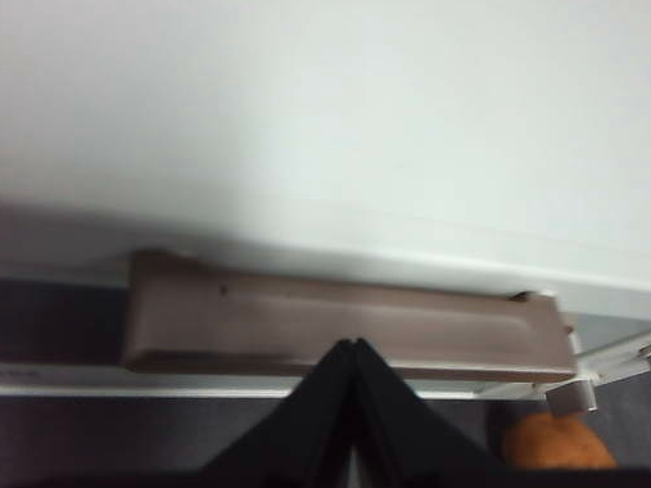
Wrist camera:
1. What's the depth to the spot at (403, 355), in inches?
About 6.2 inches.
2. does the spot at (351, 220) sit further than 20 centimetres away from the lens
No.
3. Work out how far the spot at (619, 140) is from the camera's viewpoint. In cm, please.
Somewhere near 22.2 centimetres.
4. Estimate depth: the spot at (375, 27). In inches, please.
The spot at (375, 27) sits about 7.8 inches away.
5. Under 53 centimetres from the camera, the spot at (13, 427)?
Yes.
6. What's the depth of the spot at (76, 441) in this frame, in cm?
Around 29.3 centimetres.
